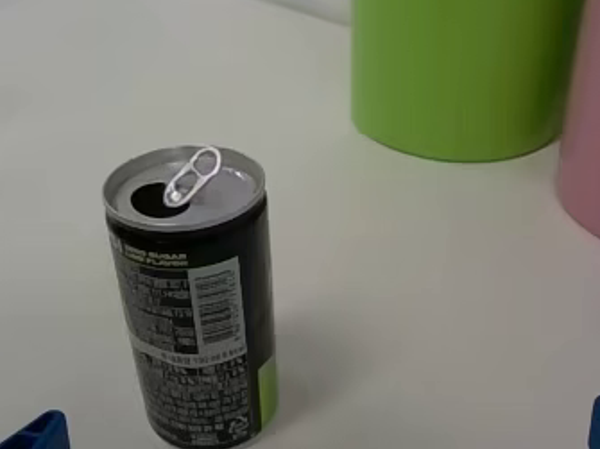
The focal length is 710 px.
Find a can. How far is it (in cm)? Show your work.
Location: (197, 297)
Opposite edges: (123, 307), (271, 291)
Size in the image = sqrt((271 - 123)^2 + (307 - 291)^2) = 149 px
Real size ≈ 4.9 cm
Distance from the camera = focal length * real size / size in the image = 710 * 4.9 / 149 = 23.3 cm
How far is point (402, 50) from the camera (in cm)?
42.8
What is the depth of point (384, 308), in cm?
33.3
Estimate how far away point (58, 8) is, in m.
0.741
